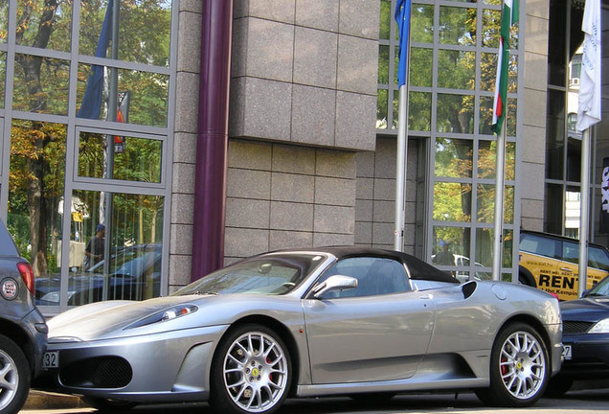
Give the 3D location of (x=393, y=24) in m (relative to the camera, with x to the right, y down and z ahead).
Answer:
(1.68, -3.47, 18.94)

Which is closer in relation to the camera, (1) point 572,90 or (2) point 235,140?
(2) point 235,140

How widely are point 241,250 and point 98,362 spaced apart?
23.1 ft

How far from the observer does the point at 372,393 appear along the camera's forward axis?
7.89 m

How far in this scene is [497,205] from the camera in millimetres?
13945

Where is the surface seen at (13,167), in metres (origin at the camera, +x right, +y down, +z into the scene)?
(-3.62, -0.50, 12.42)

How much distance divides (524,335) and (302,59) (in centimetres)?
662

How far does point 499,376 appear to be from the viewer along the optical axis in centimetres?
840

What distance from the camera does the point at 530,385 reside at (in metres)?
8.60

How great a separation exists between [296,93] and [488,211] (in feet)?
19.7

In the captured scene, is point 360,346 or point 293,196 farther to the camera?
point 293,196

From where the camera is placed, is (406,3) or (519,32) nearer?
(406,3)

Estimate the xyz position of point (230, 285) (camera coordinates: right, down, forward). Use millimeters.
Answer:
(-591, 622, 7938)

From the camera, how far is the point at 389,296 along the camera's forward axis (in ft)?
26.2

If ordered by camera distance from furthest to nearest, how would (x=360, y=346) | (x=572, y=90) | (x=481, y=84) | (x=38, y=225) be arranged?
(x=572, y=90)
(x=481, y=84)
(x=38, y=225)
(x=360, y=346)

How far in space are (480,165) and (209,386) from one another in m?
12.6

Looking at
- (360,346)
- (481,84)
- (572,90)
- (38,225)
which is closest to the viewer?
(360,346)

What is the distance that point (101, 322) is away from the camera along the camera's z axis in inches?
284

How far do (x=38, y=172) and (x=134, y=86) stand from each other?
1.79 meters

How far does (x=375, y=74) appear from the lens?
589 inches

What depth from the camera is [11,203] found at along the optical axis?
40.8 feet

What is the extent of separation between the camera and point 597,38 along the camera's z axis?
16156 millimetres

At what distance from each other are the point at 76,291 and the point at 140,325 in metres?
6.26
